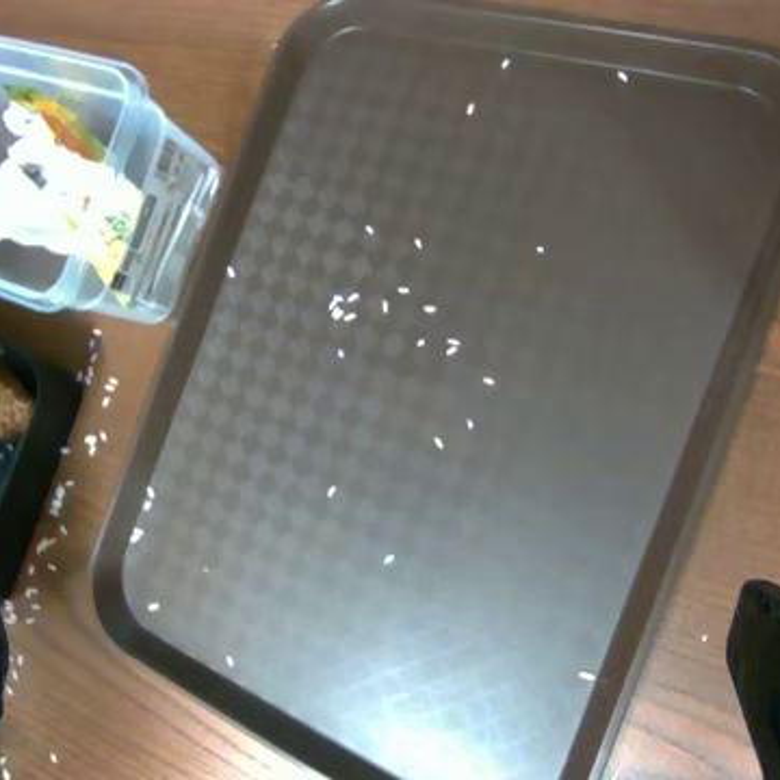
How far should the hand move laterally to line up with the brown tray at pixel (540, 170)? Reply in plain English.
Answer:
Should be 86 millimetres to the right.
To point directly at the brown tray at pixel (540, 170), which way does the arm need to shift in the wrist camera view, upward or downward? Reply in plain English.
Answer:
Up, toward the brown tray at pixel (540, 170).
what's the forward distance to the brown tray at pixel (540, 170) from the fingertips along the tool axis
Reply in plain English.
Answer:
310 millimetres.
